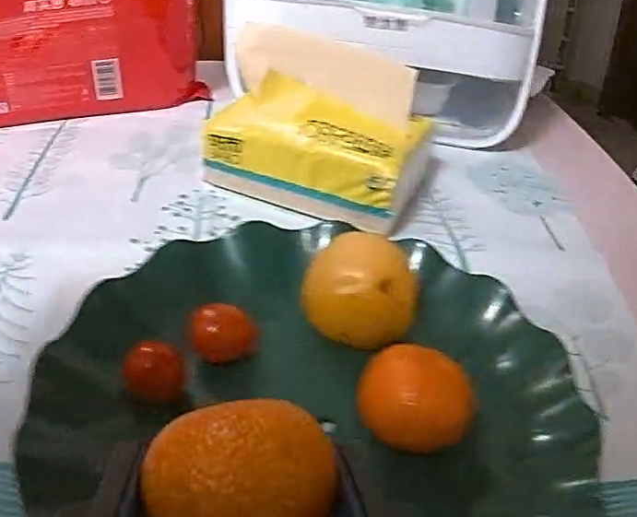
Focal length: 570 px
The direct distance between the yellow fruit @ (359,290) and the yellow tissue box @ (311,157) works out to 12 cm.
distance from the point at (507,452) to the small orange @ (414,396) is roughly 6 cm
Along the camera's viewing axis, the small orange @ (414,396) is 21 cm out.
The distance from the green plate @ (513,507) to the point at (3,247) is 32 cm.
